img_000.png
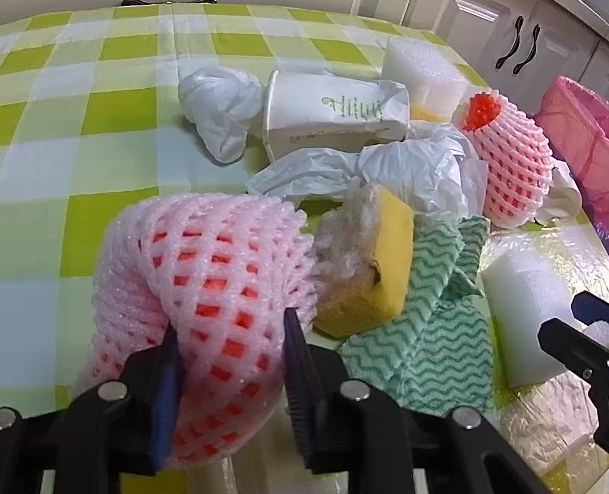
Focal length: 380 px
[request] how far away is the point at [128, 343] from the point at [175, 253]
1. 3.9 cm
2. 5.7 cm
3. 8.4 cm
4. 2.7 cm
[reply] 1
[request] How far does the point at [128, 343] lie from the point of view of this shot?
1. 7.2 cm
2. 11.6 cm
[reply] 2
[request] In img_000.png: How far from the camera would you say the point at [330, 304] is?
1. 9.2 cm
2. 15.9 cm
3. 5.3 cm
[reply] 2
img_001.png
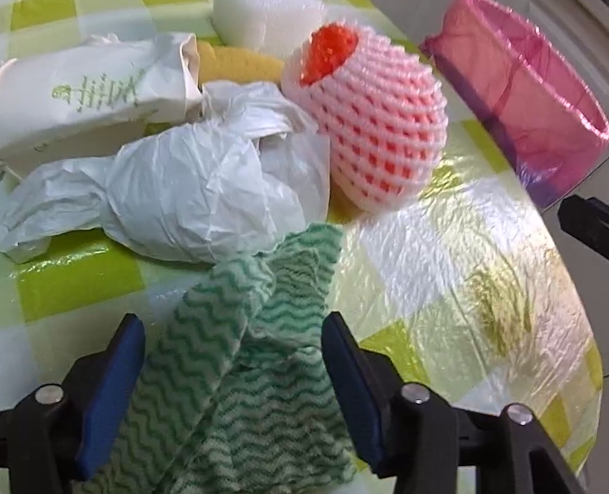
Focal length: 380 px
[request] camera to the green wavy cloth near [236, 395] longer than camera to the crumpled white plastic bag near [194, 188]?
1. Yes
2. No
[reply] 1
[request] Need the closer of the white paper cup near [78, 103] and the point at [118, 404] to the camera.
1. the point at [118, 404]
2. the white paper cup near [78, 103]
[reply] 1
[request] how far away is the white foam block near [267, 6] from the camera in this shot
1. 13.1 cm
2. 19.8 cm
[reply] 2
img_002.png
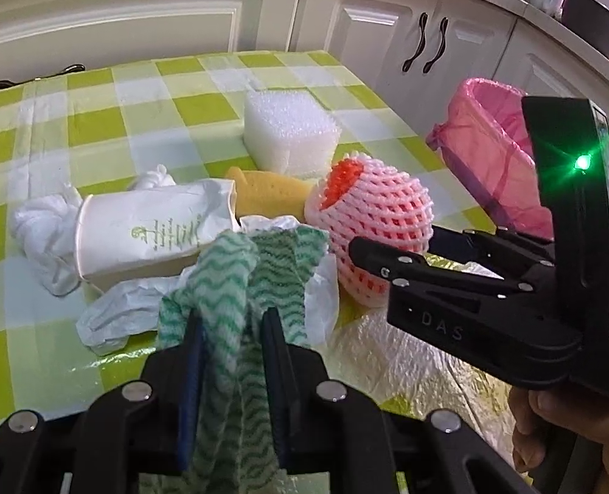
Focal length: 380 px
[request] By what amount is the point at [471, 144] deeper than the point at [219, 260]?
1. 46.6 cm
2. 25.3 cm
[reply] 2
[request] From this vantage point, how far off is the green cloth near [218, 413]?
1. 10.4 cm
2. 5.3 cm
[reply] 1
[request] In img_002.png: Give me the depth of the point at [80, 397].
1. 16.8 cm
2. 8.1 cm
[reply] 1
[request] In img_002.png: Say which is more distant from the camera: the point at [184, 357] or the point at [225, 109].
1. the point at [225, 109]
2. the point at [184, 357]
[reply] 1
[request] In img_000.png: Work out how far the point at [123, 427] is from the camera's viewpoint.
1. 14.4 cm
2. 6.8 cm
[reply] 2
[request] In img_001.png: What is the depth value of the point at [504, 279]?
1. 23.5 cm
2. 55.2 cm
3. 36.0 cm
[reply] 1
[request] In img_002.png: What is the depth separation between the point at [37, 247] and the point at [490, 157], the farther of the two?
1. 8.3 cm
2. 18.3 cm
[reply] 2
